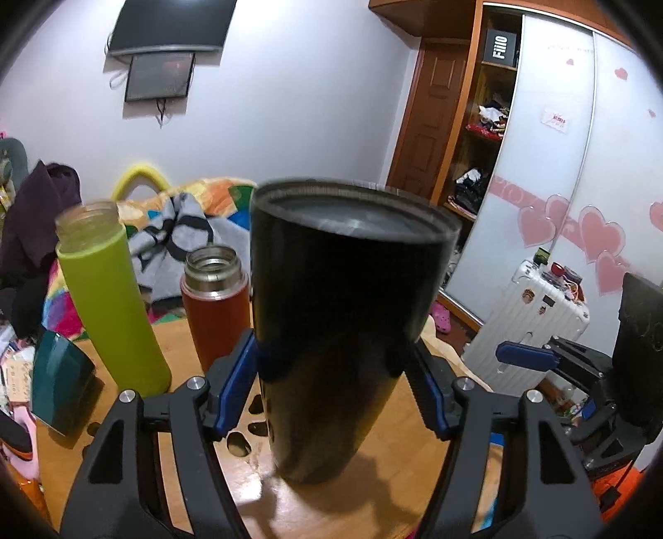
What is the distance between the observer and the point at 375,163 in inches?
90.80

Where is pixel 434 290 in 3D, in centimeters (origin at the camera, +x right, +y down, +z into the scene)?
(3.2, 0.7, 7.4)

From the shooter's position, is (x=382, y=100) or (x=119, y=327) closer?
(x=119, y=327)

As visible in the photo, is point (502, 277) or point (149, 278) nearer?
point (149, 278)

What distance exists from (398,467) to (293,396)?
169mm

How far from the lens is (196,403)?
0.064 m

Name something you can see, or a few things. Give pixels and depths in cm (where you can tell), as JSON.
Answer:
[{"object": "black cup", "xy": [348, 316], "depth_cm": 6.5}, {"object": "desk", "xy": [231, 477]}]

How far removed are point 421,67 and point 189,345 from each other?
8.719 feet

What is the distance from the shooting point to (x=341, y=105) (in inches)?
68.43

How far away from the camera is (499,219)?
43.90 inches

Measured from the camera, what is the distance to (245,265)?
0.478 m

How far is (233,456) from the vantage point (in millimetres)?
157

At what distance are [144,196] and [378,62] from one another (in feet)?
6.915

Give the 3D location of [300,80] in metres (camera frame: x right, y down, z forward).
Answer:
(-0.221, -1.325, 1.433)

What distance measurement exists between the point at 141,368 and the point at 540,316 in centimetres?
101.4

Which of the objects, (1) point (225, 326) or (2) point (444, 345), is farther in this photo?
(2) point (444, 345)

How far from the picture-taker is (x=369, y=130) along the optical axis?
203.8 cm

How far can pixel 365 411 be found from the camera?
9.2cm
